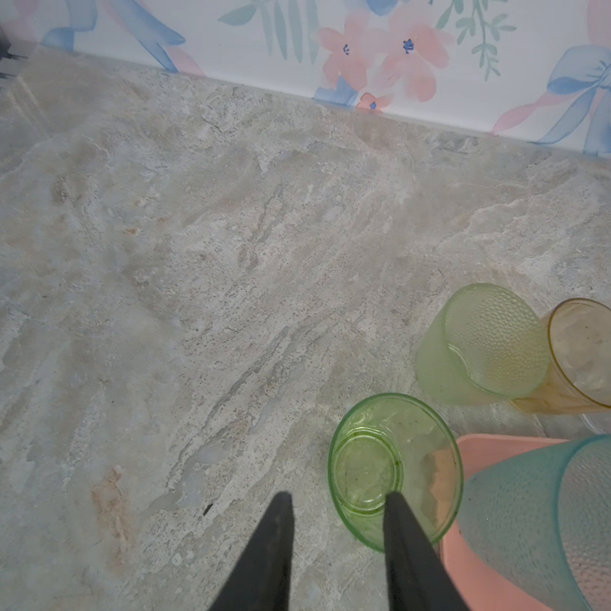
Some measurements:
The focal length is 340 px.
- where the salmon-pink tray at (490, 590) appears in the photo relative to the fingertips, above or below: Below.
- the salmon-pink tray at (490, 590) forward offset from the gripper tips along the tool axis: 6.5 cm.
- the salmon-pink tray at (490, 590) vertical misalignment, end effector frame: Down 17.1 cm.
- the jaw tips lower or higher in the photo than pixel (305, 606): Higher.
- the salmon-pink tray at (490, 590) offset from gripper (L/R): Right 10.1 cm.
